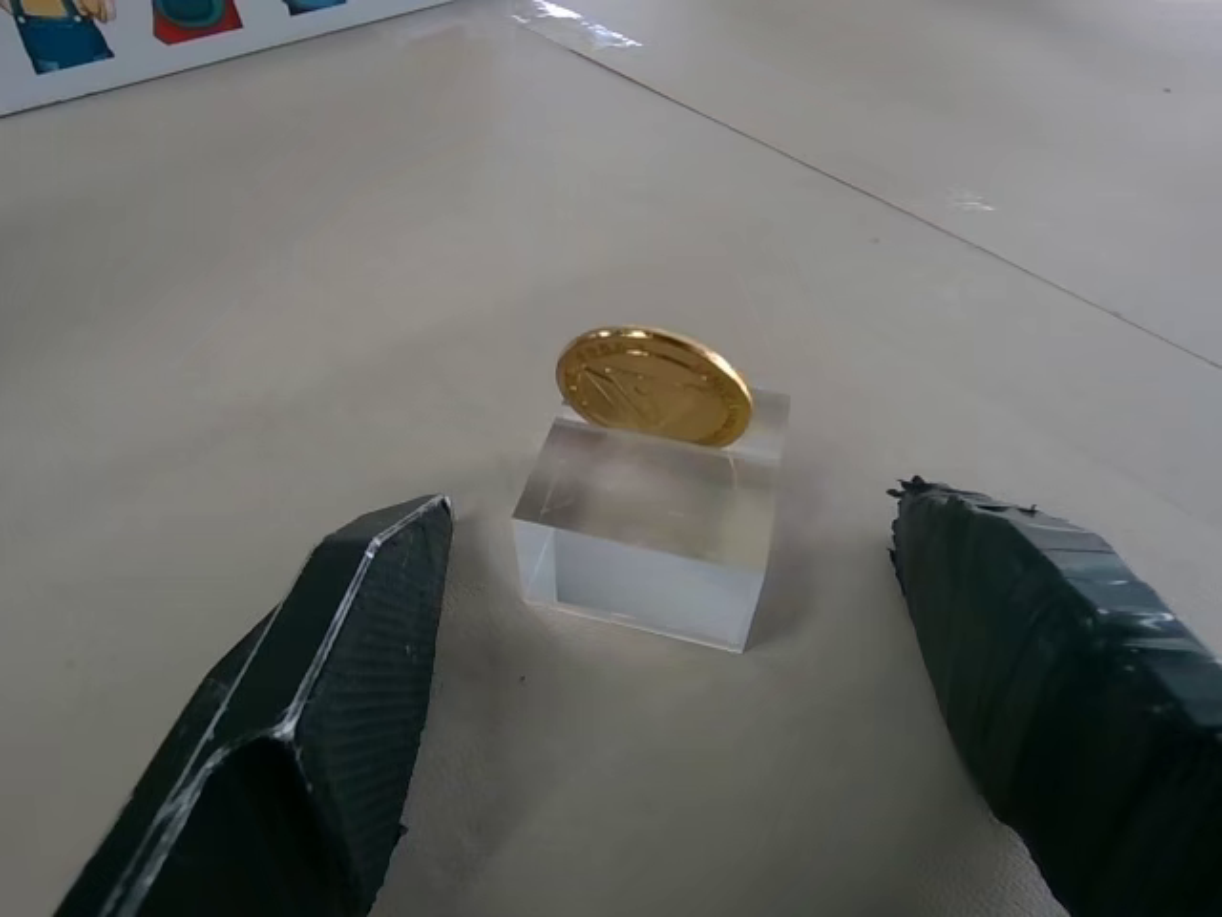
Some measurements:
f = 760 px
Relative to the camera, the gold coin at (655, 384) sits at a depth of 101 millimetres.
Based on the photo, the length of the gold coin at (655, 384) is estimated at 26 millimetres.
